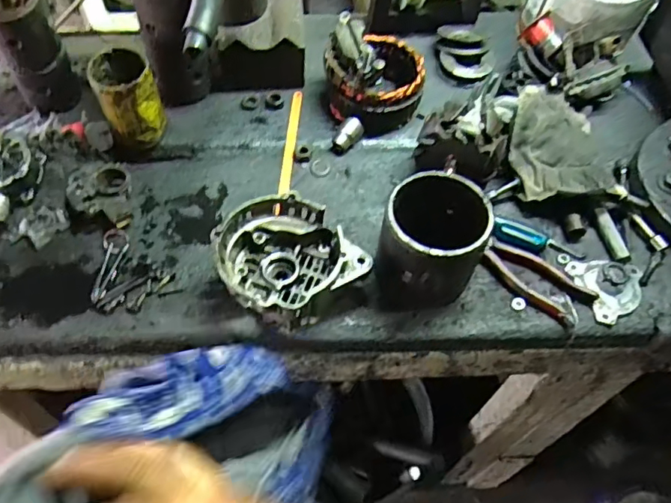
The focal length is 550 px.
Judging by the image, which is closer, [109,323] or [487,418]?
[109,323]

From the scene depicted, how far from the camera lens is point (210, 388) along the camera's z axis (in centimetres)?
34.3

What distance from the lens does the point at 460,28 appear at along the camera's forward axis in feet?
2.818

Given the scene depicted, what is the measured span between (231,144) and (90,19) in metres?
0.326

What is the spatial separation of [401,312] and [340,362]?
9.3cm

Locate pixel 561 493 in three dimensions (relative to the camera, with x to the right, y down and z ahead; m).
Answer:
(0.511, 0.551, 1.292)

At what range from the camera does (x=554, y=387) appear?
75.1cm

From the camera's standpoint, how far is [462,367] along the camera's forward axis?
2.209ft

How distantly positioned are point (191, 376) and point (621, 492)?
1235 millimetres

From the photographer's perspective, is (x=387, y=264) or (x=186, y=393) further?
(x=387, y=264)

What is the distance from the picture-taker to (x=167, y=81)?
752 millimetres

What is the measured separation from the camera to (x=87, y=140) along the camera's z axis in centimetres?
72.2

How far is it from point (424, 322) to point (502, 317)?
8.9 centimetres

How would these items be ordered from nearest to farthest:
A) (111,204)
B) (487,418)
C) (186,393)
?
(186,393) → (111,204) → (487,418)

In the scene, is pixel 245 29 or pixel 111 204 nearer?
pixel 111 204

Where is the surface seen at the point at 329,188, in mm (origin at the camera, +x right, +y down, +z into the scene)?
(-8, -83, 725)

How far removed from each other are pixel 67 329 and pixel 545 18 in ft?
2.494

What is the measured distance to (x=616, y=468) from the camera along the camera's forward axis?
125.7 centimetres

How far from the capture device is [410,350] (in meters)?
0.636

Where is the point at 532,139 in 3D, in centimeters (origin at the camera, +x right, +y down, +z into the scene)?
(24.5, -14.1, 71.0)

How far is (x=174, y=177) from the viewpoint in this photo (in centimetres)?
73.1

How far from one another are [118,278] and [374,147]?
1.246 ft

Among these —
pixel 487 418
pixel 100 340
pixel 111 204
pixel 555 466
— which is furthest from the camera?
pixel 555 466
